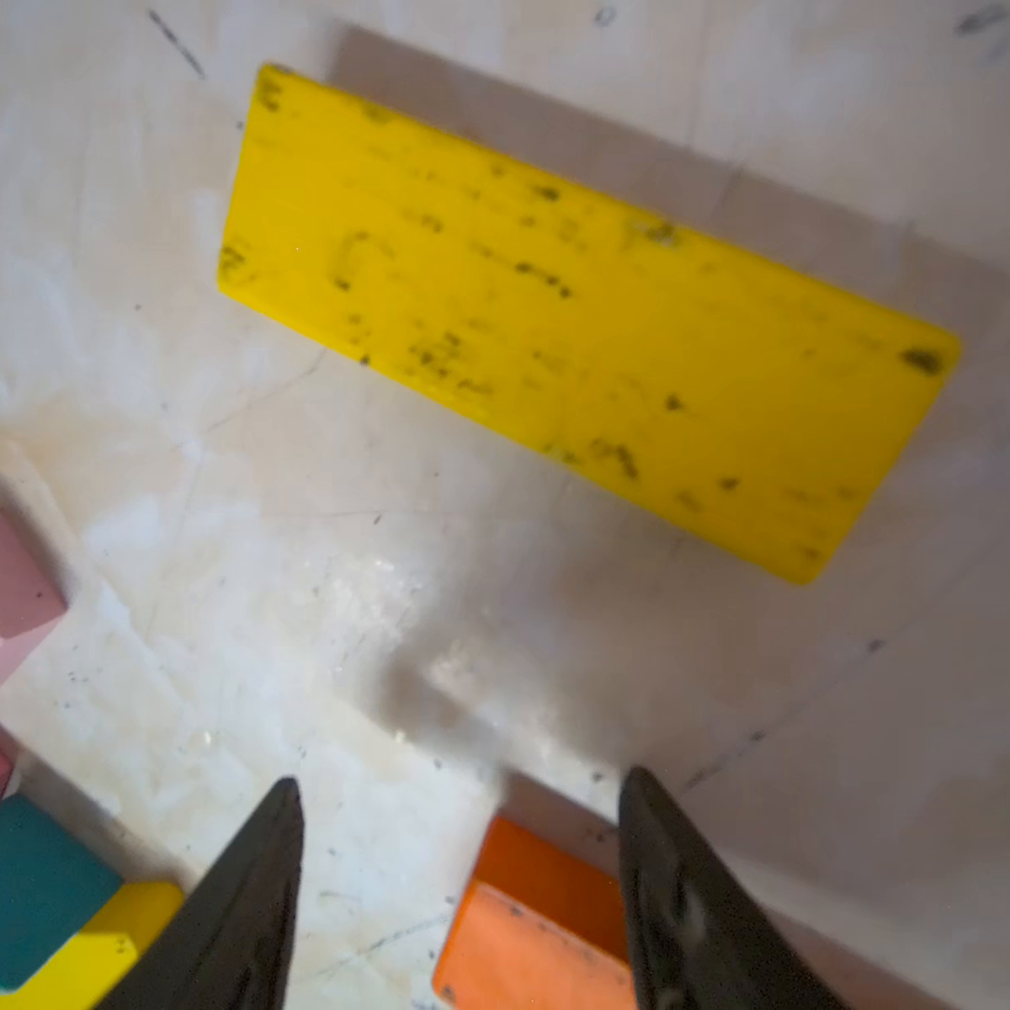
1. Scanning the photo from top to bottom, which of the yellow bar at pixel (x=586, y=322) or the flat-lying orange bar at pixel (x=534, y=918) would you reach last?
The flat-lying orange bar
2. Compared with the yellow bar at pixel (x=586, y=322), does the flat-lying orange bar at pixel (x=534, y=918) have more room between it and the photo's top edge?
Yes
